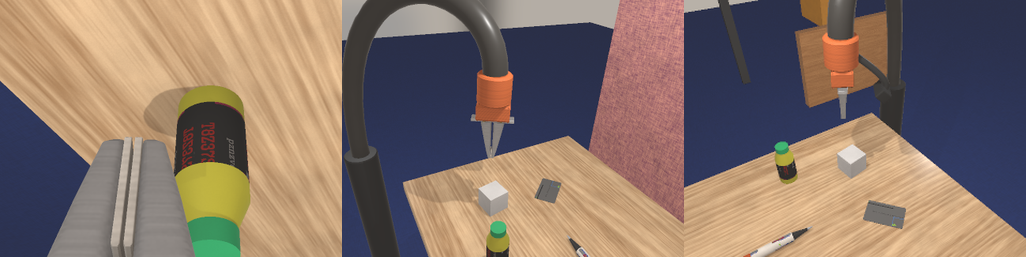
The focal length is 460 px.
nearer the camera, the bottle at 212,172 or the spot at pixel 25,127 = The bottle at 212,172
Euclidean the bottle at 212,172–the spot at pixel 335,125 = 115 millimetres
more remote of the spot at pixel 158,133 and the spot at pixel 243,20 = The spot at pixel 158,133
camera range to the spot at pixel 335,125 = 312 millimetres
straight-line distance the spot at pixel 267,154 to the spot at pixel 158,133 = 82 millimetres
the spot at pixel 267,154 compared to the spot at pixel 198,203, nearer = The spot at pixel 198,203
